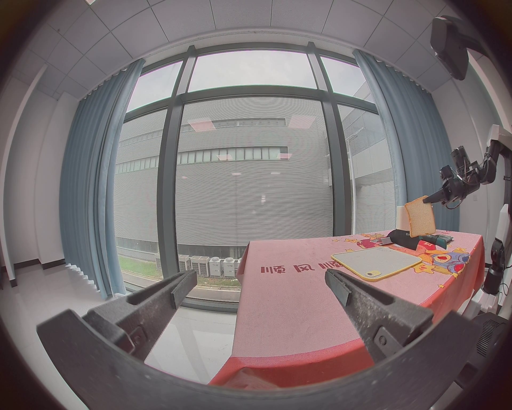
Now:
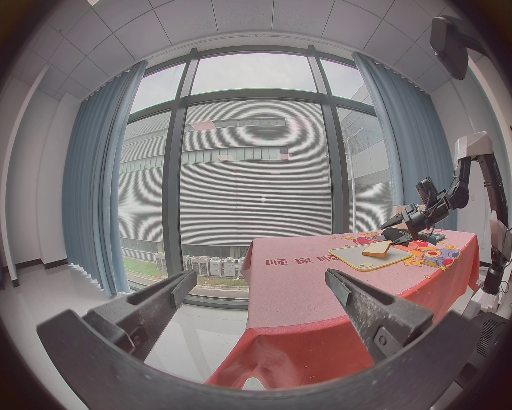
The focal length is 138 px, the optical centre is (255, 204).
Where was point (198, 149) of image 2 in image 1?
[197, 149]
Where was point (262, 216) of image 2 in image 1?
[260, 217]
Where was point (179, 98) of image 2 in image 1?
[175, 96]
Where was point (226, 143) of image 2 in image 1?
[225, 143]
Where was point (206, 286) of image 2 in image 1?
[205, 286]
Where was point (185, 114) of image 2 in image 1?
[181, 112]
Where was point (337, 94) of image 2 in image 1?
[338, 91]
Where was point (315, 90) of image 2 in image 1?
[315, 86]
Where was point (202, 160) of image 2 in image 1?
[201, 160]
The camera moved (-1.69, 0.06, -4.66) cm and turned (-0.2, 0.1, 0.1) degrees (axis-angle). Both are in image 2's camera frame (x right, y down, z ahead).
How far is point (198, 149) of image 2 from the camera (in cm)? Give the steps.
Same point in image 1: (197, 149)
Lens distortion: too large to triangulate
Depth by eye ~ 117.0 cm
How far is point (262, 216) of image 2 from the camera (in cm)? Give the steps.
Same point in image 1: (260, 217)
Lens distortion: small
Corrected for the turn = (260, 217) rotated by (0.2, -0.1, -0.1) degrees = (260, 217)
Shift in x = 260 - 262 = -2 px, too small to triangulate
Depth by eye ~ 115.1 cm
